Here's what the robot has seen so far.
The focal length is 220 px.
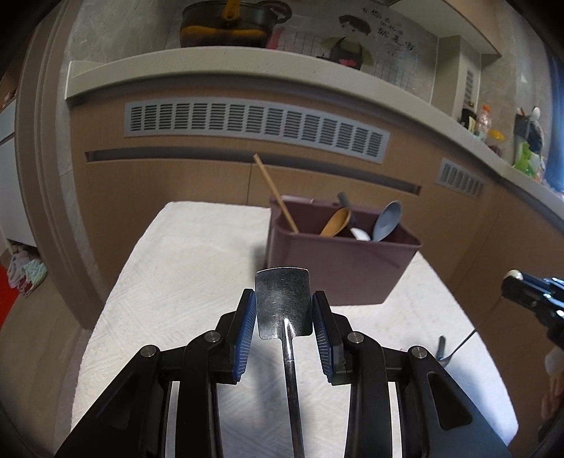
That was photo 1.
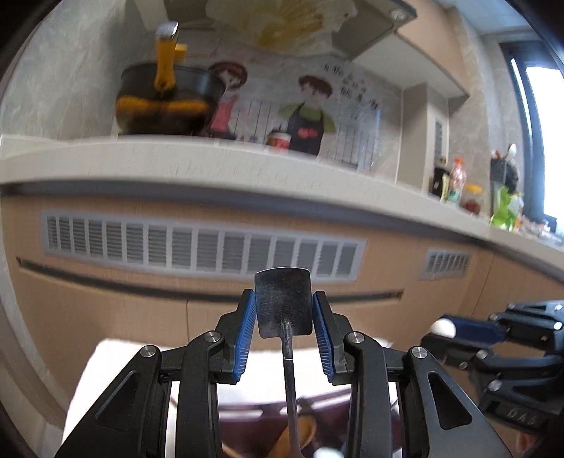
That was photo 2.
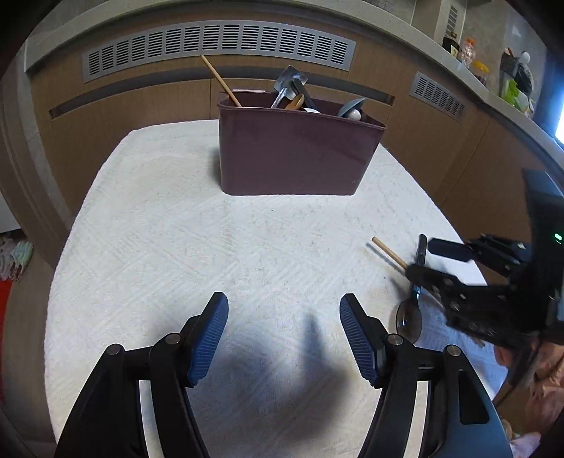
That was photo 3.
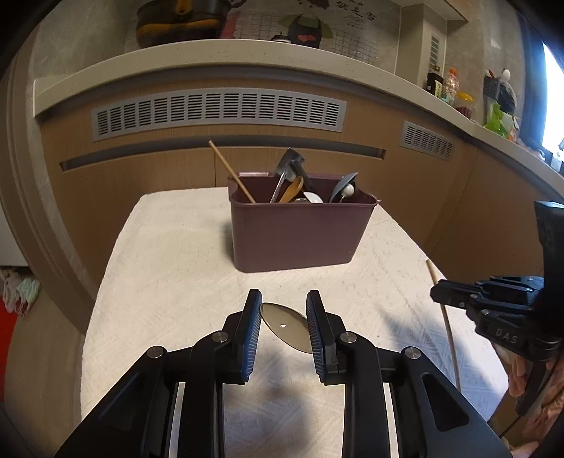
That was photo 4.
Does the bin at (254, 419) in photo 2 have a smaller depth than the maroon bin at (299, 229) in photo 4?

Yes

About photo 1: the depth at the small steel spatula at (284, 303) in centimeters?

Approx. 11.6 centimeters

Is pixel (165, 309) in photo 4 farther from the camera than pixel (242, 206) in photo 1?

No

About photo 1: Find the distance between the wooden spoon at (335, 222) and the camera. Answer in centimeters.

Approx. 26.6 centimeters

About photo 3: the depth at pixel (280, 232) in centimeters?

Approx. 21.6 centimeters

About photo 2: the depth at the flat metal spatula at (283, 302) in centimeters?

Approx. 11.6 centimeters

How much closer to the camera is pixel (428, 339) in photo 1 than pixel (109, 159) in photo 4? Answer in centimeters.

13.2 centimeters

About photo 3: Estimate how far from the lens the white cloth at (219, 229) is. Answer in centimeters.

Approx. 20.6 centimeters

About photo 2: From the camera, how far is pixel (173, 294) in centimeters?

Approx. 30.7 centimeters

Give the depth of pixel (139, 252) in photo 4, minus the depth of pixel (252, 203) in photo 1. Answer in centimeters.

-19.8 centimeters

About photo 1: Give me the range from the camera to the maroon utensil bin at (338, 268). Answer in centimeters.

Approx. 22.8 centimeters

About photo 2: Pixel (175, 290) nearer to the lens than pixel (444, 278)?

Yes

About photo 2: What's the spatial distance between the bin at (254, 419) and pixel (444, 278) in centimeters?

Approx. 57.8 centimeters

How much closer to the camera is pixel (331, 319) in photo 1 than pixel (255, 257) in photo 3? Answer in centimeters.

9.9 centimeters

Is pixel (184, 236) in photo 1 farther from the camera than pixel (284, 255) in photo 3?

Yes

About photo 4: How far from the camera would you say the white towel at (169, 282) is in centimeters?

Approx. 25.0 centimeters

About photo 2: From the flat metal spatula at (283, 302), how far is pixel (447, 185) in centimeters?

Approx. 101.0 centimeters

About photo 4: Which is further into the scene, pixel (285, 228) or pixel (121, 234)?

Pixel (121, 234)

